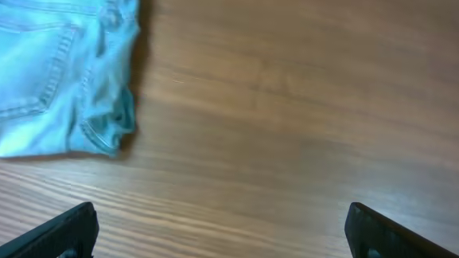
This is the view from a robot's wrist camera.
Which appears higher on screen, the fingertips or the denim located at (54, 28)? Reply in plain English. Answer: In the shot, the denim located at (54, 28) appears higher than the fingertips.
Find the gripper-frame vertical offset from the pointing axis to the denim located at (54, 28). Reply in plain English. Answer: In the gripper frame, the vertical correction needed to align with the denim located at (54, 28) is 1.7 inches up.
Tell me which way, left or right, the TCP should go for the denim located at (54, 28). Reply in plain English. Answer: The lateral correction needed for the denim located at (54, 28) is to the left.
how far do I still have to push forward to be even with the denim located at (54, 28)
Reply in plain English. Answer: The along-axis distance from the fingertips to the denim located at (54, 28) works out to 9.3 inches.
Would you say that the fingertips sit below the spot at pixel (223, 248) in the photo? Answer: No.
